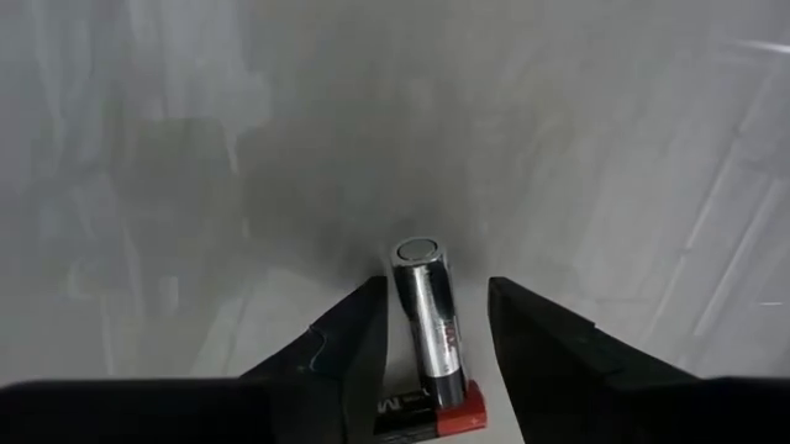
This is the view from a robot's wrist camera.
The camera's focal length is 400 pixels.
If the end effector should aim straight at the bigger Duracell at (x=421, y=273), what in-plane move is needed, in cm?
left 0.5 / up 1.0
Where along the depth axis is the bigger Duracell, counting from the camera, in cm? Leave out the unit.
9.8
